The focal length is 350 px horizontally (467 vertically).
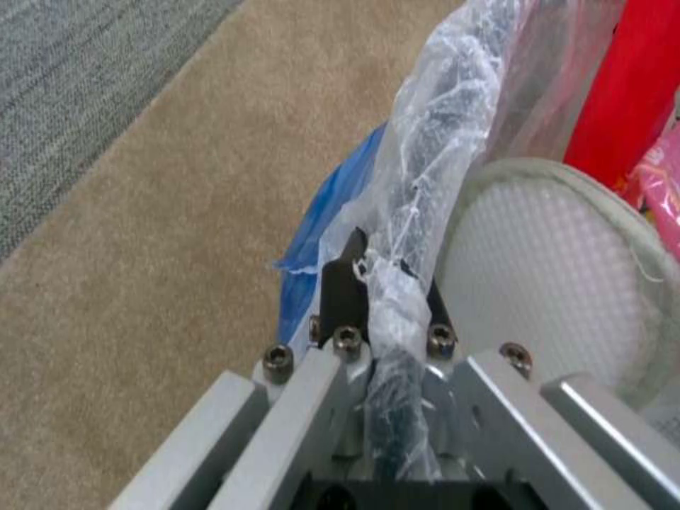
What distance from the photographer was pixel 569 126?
0.127 m

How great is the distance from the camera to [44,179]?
1.144 feet

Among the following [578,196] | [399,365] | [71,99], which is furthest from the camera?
[71,99]

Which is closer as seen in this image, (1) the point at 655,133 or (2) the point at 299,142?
(1) the point at 655,133

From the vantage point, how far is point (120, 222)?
0.355 meters

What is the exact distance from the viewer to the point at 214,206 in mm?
393

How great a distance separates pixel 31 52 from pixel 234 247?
0.959 ft

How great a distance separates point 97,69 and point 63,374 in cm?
27.5

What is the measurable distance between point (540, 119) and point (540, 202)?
0.024 metres

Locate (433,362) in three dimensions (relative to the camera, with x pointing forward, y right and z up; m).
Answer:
(0.094, 0.025, -0.021)

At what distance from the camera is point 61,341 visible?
0.304 meters

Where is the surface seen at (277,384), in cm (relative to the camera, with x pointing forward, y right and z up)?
(9.0, -1.6, -2.5)

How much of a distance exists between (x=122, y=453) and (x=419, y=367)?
0.304m

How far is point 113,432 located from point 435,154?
1.055 feet

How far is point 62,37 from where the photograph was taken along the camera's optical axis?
16.21 inches

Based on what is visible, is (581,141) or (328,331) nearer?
(328,331)

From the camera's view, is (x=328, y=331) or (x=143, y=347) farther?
(x=143, y=347)

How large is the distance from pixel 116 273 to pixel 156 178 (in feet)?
0.302

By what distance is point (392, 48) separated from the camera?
59.2 centimetres

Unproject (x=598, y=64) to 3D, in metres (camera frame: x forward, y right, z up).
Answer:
(0.113, 0.085, 0.048)

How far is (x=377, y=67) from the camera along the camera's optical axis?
1.845ft

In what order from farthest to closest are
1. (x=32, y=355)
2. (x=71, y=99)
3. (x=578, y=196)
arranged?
1. (x=71, y=99)
2. (x=32, y=355)
3. (x=578, y=196)

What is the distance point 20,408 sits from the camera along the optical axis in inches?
11.02
